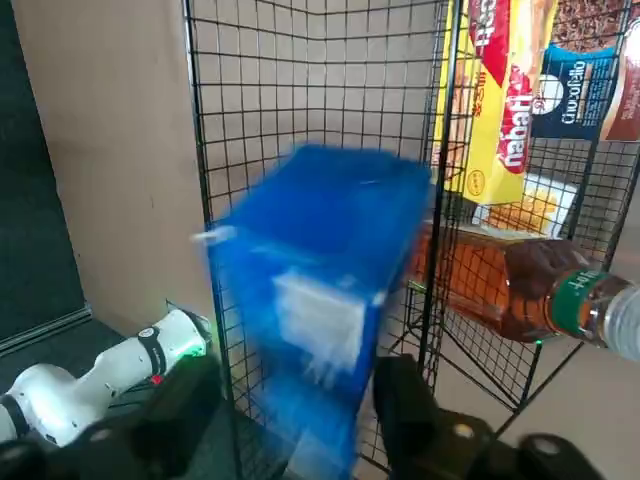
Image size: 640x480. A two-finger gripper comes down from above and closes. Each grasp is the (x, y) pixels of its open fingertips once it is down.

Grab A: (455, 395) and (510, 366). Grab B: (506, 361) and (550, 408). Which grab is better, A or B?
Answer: B

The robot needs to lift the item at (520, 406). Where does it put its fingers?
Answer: [[510, 380], [536, 404]]

